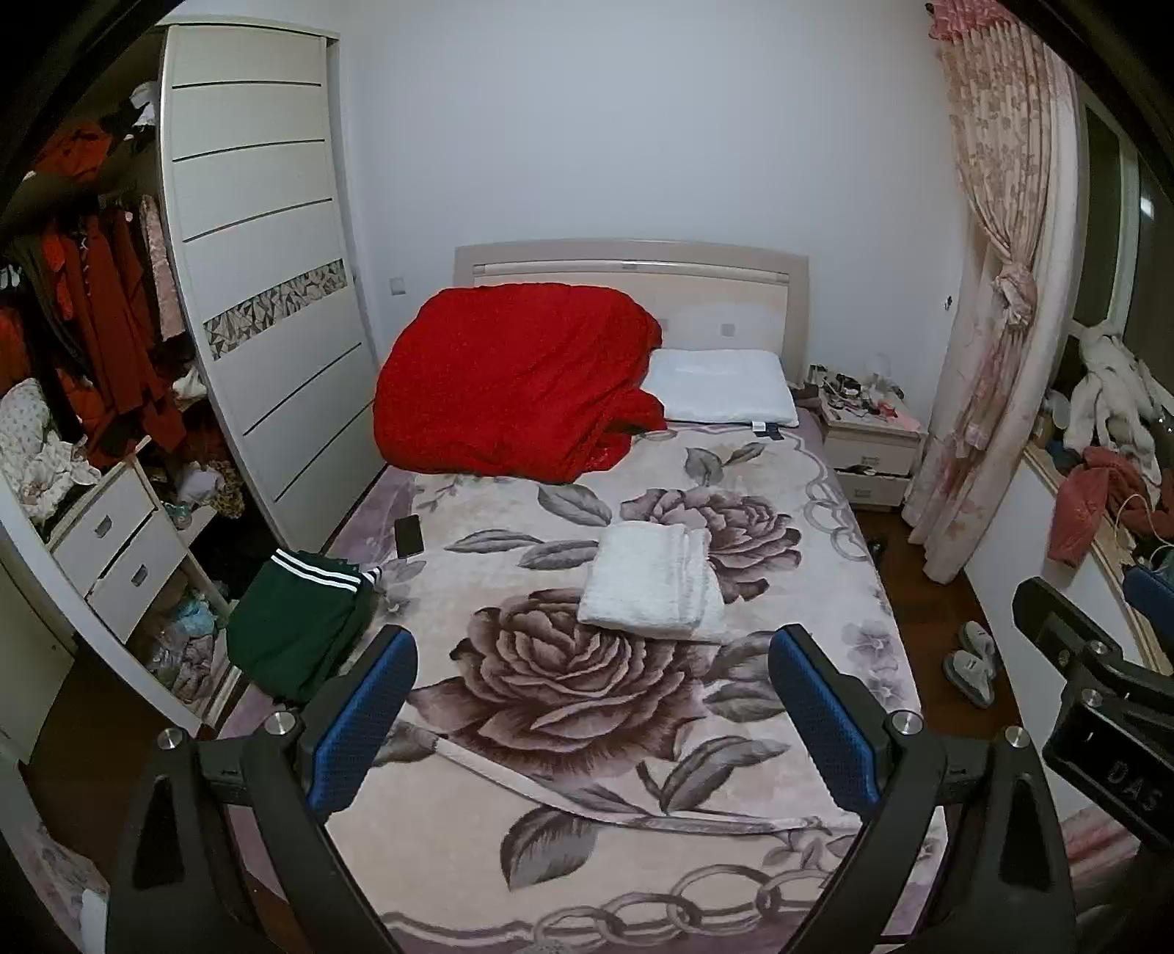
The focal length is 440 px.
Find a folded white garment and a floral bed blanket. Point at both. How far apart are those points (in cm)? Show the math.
Folded white garment: pixel (650, 584), depth ≈ 78.2 cm
Floral bed blanket: pixel (588, 734), depth ≈ 59.8 cm
Gap in the image plane ≈ 23.1 cm
Depth gap = 78.2 − 59.8 = 18.4 cm
Total distance = √(gap in the image plane² + depth gap²) = √(23.1² + 18.4²) = 29.5 cm
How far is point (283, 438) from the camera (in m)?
1.222
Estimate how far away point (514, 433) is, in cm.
115.3
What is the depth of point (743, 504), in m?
1.087
